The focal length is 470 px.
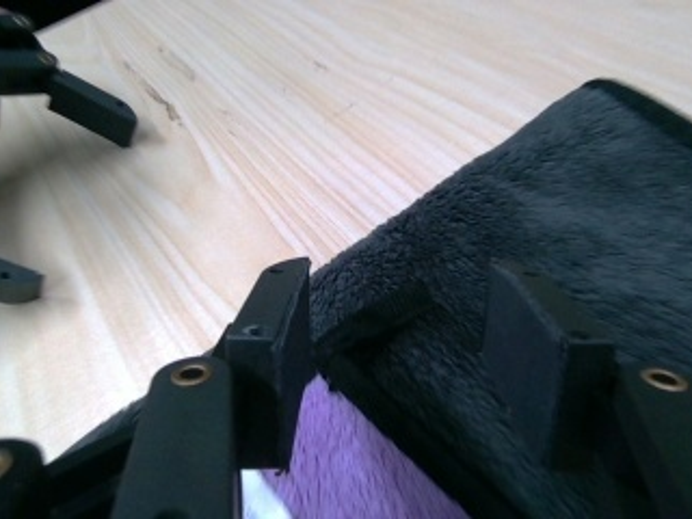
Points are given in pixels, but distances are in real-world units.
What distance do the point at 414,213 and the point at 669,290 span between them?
0.080 m

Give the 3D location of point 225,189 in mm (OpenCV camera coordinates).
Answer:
(-55, -32, 216)

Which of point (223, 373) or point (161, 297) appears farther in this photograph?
point (161, 297)

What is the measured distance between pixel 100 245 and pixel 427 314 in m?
0.152

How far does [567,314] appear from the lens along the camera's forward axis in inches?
2.99

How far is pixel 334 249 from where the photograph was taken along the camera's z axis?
0.183 metres

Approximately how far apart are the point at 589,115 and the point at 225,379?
6.13 inches

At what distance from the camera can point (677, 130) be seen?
0.500ft

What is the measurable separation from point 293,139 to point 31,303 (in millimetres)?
134

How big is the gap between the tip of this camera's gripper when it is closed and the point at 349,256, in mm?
45

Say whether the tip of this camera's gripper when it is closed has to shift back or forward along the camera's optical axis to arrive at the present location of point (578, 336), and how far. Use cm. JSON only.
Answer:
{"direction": "back", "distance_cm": 4.2}

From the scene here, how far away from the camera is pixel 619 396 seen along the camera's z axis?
0.212 ft

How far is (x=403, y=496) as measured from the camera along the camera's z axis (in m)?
0.123

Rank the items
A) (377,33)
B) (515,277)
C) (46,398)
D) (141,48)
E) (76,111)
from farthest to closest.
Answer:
(141,48)
(377,33)
(76,111)
(46,398)
(515,277)

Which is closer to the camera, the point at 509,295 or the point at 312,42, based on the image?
the point at 509,295

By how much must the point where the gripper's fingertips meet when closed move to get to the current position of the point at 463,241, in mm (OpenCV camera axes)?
(29, -13, 42)

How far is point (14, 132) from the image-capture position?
0.924ft

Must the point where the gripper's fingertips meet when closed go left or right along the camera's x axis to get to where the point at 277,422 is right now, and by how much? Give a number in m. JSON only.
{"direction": "left", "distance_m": 0.021}

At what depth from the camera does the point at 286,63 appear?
26.9 cm

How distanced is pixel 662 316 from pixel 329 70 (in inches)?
7.87

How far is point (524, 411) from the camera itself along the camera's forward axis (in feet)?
0.266

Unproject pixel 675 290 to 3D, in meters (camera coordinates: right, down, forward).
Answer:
(0.097, 0.009, 0.136)

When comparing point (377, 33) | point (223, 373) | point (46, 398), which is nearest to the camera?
point (223, 373)

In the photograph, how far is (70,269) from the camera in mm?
205

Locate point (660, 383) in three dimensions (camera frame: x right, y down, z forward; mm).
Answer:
(45, 18, 66)

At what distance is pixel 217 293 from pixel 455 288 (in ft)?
0.298

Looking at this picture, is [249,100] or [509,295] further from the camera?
[249,100]
